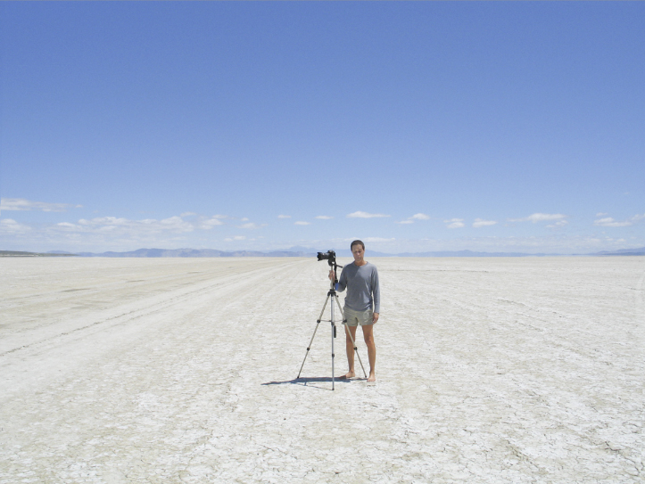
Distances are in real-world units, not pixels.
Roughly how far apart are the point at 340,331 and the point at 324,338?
1076 mm

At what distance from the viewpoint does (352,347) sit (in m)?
6.88

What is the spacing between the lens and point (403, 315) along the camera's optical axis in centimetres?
1346

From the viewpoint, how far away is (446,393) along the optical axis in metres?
6.13

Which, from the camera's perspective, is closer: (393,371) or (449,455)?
(449,455)

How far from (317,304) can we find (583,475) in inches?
484

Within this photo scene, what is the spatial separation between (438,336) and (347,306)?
4373mm

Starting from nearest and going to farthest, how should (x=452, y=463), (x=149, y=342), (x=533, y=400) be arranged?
(x=452, y=463), (x=533, y=400), (x=149, y=342)

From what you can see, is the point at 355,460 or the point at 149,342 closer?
the point at 355,460

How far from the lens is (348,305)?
6.59 meters

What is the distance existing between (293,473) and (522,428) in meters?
2.66

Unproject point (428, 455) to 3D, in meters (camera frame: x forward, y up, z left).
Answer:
(4.27, -2.05, -1.02)

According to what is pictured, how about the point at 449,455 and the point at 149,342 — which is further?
the point at 149,342

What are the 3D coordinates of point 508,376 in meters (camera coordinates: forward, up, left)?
(6.98, -2.11, -2.92)

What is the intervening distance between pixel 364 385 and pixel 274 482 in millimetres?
2928

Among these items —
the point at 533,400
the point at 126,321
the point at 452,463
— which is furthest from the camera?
the point at 126,321

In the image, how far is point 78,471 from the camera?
402cm

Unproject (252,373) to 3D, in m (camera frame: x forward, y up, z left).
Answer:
(7.15, -2.11, 1.13)

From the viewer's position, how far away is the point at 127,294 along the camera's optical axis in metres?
20.1

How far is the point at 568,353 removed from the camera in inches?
335

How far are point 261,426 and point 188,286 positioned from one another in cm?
2057

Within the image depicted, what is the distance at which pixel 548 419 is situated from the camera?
204 inches

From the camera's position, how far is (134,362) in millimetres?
7934
